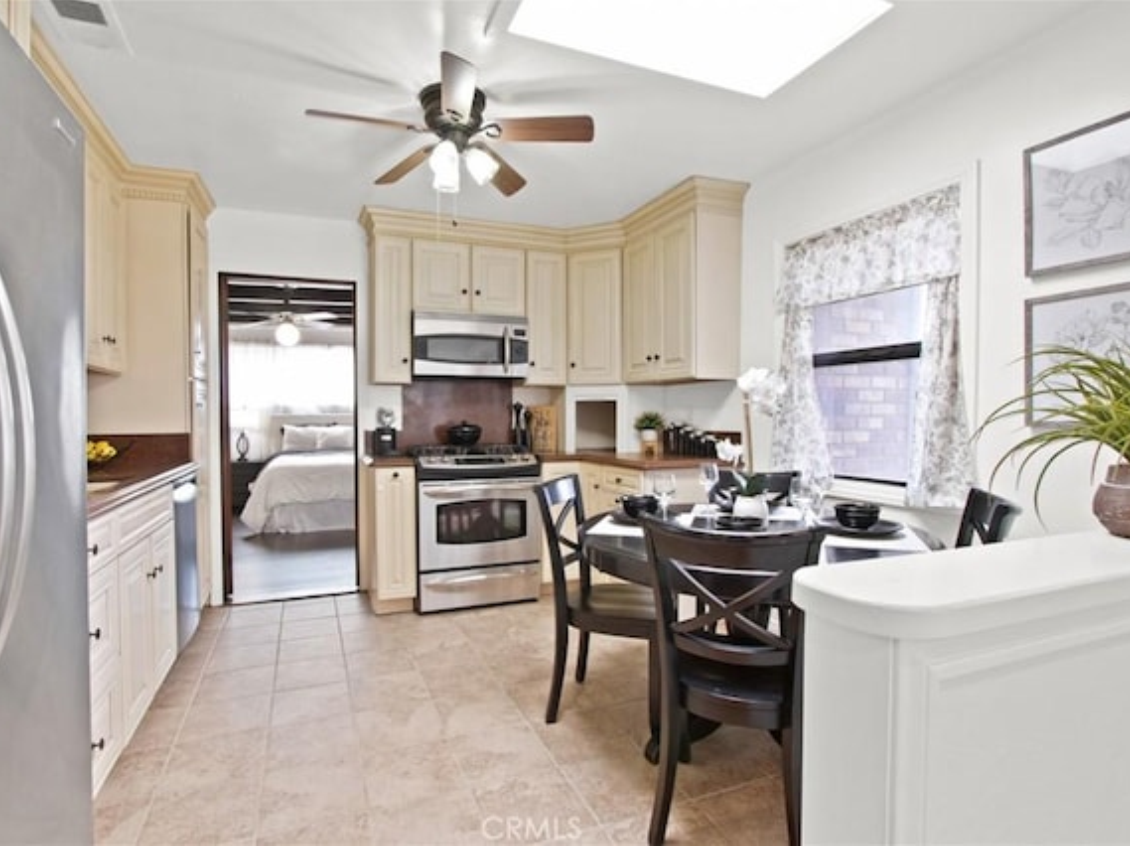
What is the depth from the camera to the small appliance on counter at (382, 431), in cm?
408.6
